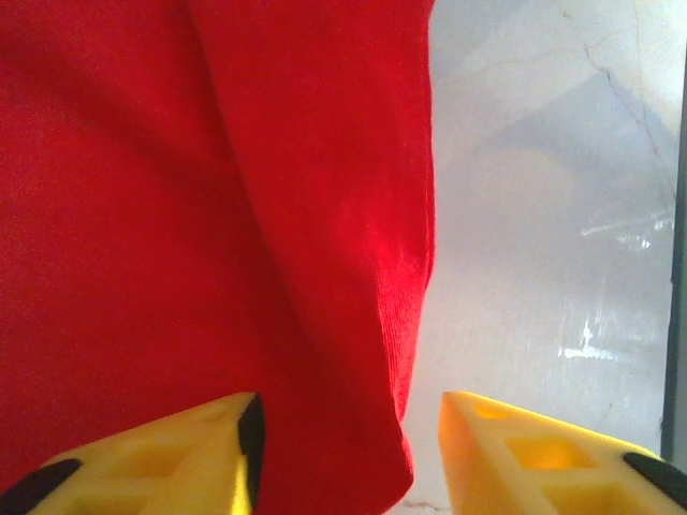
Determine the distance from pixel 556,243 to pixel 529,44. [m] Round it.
I'd say 0.10 m.
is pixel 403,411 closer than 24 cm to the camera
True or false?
True
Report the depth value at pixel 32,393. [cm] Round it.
It's about 9 cm away.
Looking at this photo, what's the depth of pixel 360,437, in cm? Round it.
Somewhere near 11 cm.
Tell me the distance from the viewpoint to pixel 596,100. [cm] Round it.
Depth: 22 cm.
